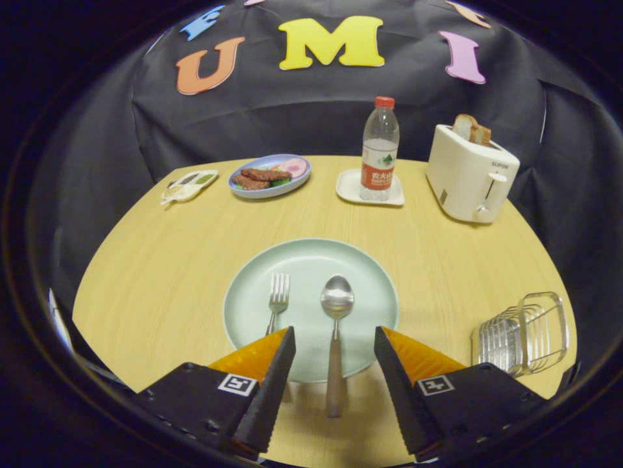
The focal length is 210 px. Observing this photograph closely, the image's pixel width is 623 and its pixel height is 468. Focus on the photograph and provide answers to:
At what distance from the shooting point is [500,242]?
0.937ft

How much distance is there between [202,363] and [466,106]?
104.0 centimetres

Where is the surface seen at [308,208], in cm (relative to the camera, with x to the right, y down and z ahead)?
(-0.6, -5.9, 41.7)

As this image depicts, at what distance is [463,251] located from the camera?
11.32 inches

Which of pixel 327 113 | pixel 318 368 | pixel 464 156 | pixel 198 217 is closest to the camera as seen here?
pixel 318 368

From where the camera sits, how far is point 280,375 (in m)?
0.090

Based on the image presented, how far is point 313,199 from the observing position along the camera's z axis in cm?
44.2

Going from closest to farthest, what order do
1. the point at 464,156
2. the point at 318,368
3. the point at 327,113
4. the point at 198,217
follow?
the point at 318,368, the point at 464,156, the point at 198,217, the point at 327,113

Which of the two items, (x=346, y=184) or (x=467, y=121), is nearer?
(x=467, y=121)

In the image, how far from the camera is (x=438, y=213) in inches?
14.65

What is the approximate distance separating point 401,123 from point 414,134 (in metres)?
0.070

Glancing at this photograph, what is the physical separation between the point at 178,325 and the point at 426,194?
56.4 centimetres

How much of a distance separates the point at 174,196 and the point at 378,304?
0.580 m

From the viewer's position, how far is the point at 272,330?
21.9cm

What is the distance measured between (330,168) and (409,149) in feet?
1.154

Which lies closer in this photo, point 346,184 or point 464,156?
point 464,156

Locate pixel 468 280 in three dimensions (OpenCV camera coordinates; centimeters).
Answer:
(23.6, 8.1, 24.3)

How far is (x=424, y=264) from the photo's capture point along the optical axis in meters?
0.281

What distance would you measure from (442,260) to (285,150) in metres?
0.695

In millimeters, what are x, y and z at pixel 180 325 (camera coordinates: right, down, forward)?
(-195, 145, 228)

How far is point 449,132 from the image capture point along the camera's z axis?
30.7 cm

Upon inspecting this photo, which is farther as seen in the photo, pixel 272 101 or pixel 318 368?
pixel 272 101

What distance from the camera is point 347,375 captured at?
15.6 cm
